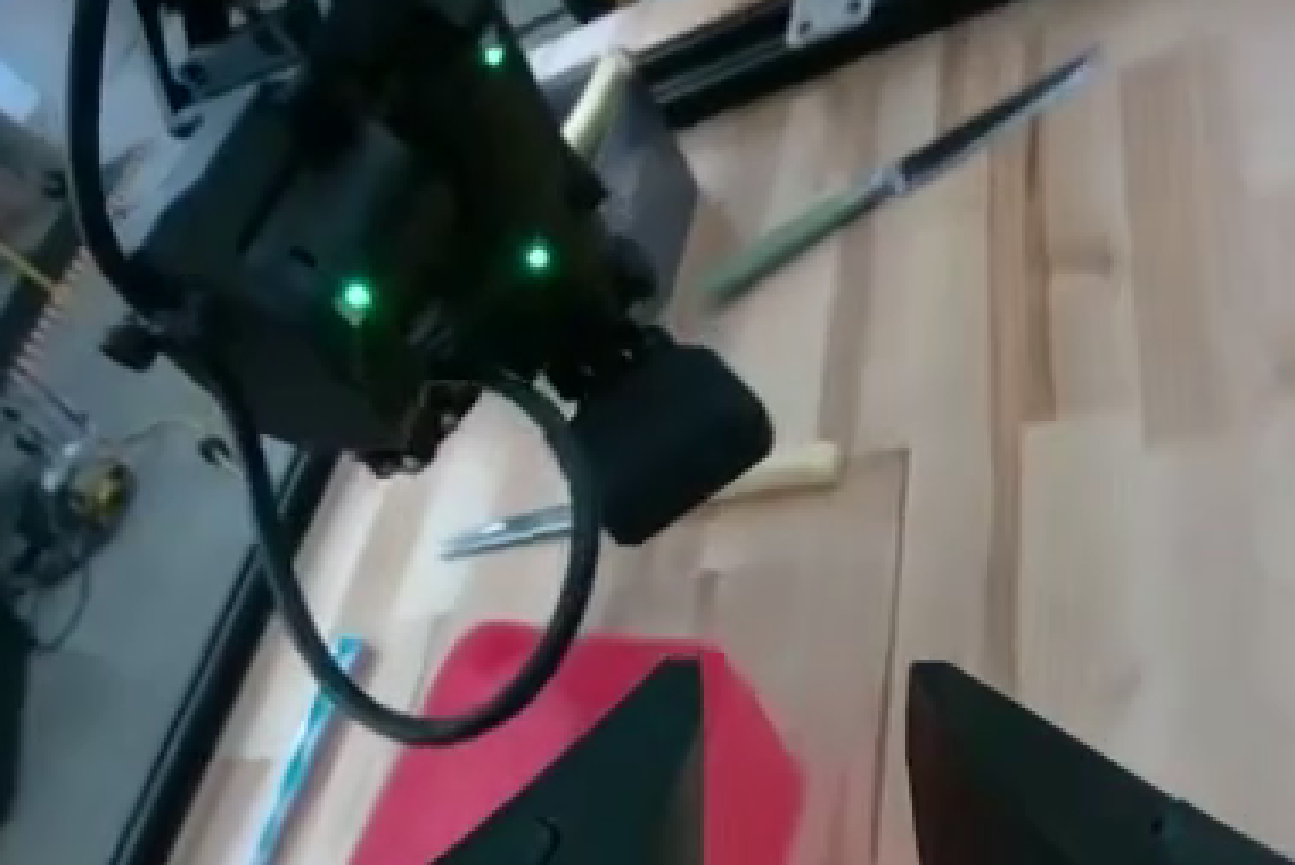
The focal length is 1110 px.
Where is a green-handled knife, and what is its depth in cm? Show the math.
Position in the image: (937, 158)
Endpoints: (706, 293), (1094, 56)
Apparent size = sqrt((1094 - 706)**2 + (293 - 56)**2) = 455 px
Real size ~ 21.1 cm
Distance = focal length * real size / apparent size = 1110 * 21.1 / 455 = 51.5 cm
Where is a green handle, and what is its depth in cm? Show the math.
Position in the image: (801, 234)
Endpoints: (707, 295), (886, 174)
Apparent size = sqrt((886 - 707)**2 + (295 - 174)**2) = 216 px
Real size ~ 10.4 cm
Distance = focal length * real size / apparent size = 1110 * 10.4 / 216 = 53.4 cm
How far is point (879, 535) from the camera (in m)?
0.417
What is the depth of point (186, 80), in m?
0.263
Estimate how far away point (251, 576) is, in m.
0.597
